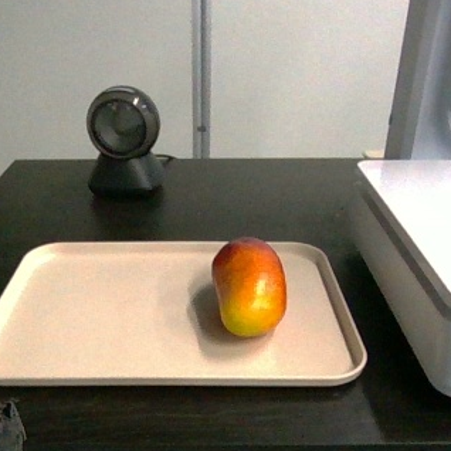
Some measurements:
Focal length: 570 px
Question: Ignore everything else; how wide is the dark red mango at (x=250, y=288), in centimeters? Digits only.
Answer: 5.7

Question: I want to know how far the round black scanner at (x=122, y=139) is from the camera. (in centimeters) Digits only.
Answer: 72.7

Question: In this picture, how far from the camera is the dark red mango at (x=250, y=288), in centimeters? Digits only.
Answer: 44.9

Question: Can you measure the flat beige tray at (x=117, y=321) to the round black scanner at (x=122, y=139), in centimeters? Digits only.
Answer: 32.0

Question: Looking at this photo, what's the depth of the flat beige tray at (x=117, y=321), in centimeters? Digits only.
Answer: 49.5

